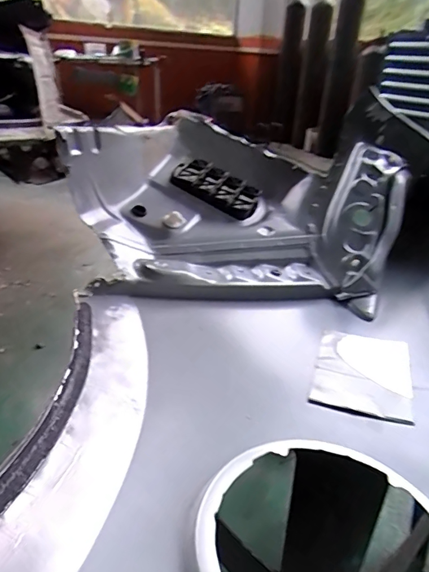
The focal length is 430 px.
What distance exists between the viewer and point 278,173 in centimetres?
80.3

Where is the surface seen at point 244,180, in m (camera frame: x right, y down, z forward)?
(0.054, -0.193, 0.780)

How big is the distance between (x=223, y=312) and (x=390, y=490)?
580 mm

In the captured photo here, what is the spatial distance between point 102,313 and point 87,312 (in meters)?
0.018

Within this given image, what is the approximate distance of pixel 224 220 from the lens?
726 mm

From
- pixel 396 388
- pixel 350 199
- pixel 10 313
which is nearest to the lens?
pixel 396 388

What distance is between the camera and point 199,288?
0.605 m

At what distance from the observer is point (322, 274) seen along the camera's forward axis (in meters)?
0.656

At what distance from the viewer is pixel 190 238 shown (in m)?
0.676

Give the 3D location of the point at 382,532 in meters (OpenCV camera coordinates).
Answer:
(0.323, 0.473, 0.817)

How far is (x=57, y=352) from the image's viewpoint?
1.218 meters

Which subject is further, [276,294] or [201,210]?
[201,210]

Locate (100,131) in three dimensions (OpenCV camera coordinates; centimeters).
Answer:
(-17.3, -23.6, 64.8)

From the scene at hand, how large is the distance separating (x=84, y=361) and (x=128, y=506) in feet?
0.496

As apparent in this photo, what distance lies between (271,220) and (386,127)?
1.130 feet

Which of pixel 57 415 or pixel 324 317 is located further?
pixel 324 317

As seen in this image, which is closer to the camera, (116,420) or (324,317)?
(116,420)

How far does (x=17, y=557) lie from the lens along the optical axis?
251 millimetres

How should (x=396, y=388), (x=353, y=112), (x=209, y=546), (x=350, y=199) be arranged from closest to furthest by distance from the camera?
1. (x=209, y=546)
2. (x=396, y=388)
3. (x=350, y=199)
4. (x=353, y=112)

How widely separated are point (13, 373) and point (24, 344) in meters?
0.117

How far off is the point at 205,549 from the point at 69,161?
1.624 feet

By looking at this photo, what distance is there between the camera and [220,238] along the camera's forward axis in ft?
2.264

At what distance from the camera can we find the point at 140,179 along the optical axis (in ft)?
2.310
